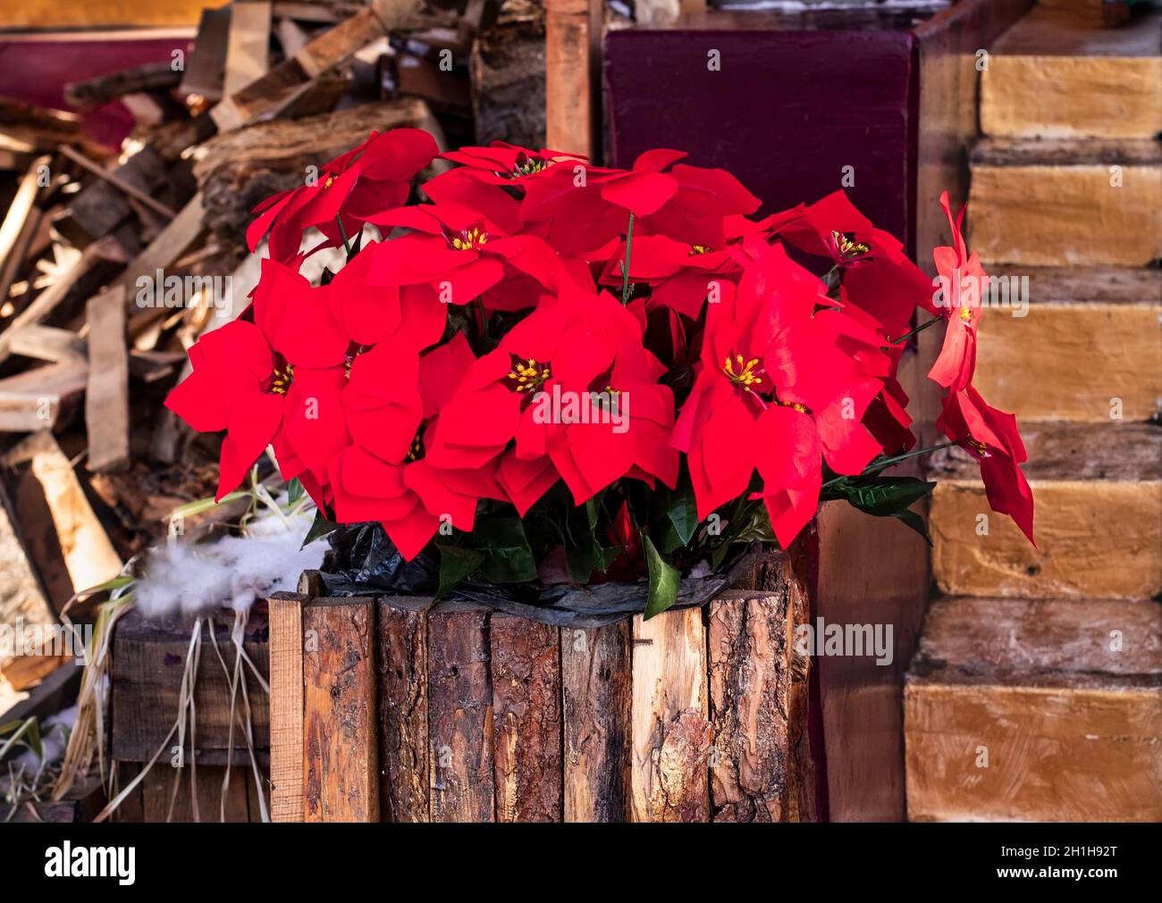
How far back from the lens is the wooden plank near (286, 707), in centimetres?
164.6 centimetres, roughly.
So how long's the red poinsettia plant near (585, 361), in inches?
Roughly 26.3 inches.
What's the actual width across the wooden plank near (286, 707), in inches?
I'd say 1.1 inches.
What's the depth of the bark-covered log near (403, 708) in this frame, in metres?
Roughly 1.620 metres.
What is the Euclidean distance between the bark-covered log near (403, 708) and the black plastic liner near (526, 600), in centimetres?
Roughly 14.5 centimetres.
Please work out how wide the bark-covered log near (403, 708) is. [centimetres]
Approximately 4.1 centimetres.
